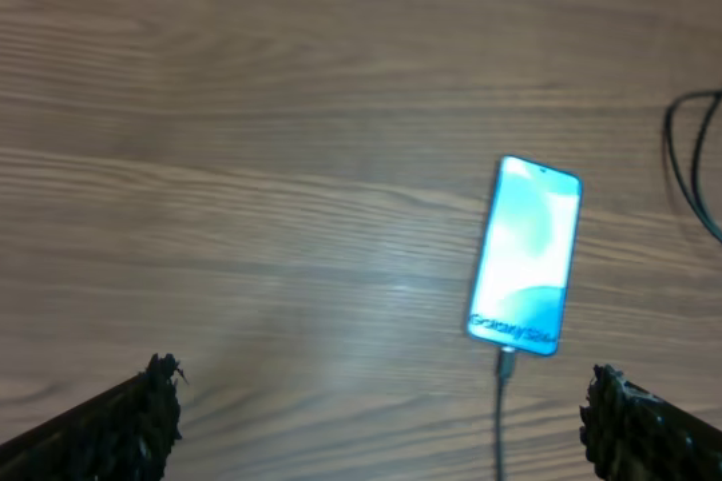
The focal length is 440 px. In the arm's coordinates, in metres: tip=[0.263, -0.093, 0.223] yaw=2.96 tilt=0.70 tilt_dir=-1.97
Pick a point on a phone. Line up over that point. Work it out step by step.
Phone: pixel (515, 313)
Going straight down, the gripper lands at: (327, 357)
Gap right in the image ≈ 0.145 m
Gap up in the image ≈ 0.035 m
Image right, in the arm's axes = (cos(yaw), sin(yaw)) = (cos(2.96), sin(2.96)) = (-0.984, 0.181)
Image up, in the arm's axes = (-sin(yaw), cos(yaw)) = (-0.181, -0.984)
Move = gap right × image right + gap up × image up = 0.145 × (-0.984, 0.181) + 0.035 × (-0.181, -0.984) = (-0.149, -0.008) m
New position = tip + move = (0.263, -0.093) + (-0.149, -0.008) = (0.114, -0.101) m
Length of the move = √((-0.149)² + (-0.008)²) = 0.149 m
Lined up before the move (within 0.02 m)? 0.149 ≥ 0.02, so no
